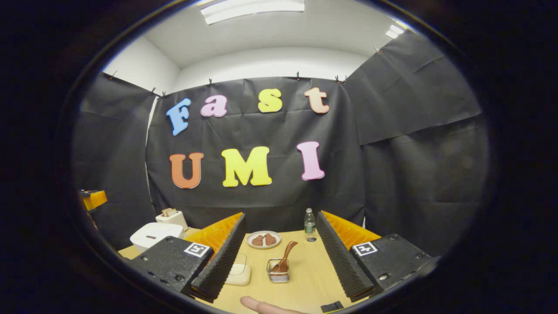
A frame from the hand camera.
Question: How far off is point column 272, row 224 from whoever took this picture in millimetres? Roughly is fine. Leave out the unit.
Answer: 915

Question: I want to know how far point column 195, row 88 is from the camera. Give it in millimetres. Roughly is fine. Leave out the unit.
Answer: 1009

Question: How much distance separates the camera from point column 187, row 156 in millimetres? Roughly is fine. Leave out the unit.
Answer: 927

Question: Find the distance between point column 173, row 177 and the camera. Give it in millimetres. Roughly is fine. Leave out the unit.
Answer: 878

Question: How far does point column 357, row 81 lie from the point of view of this shot in millimetres? Roughly is fine. Leave out the unit.
Answer: 946

